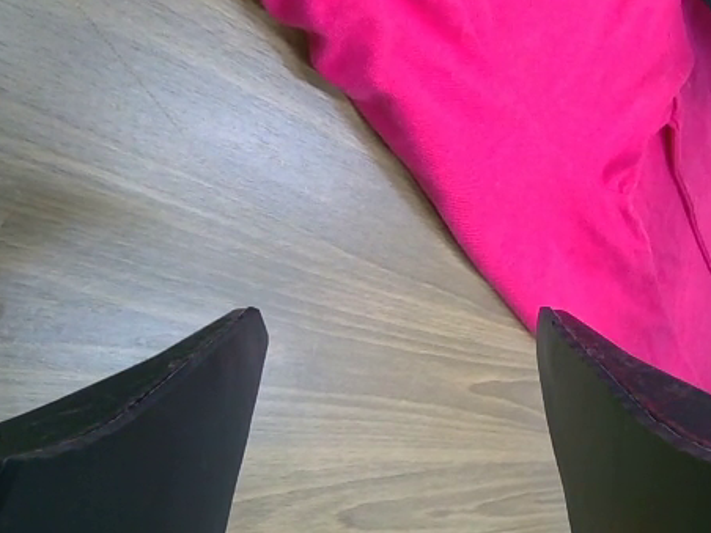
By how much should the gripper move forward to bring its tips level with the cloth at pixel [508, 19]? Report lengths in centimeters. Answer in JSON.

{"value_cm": 15.8}

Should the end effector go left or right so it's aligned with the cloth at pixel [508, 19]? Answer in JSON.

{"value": "right"}

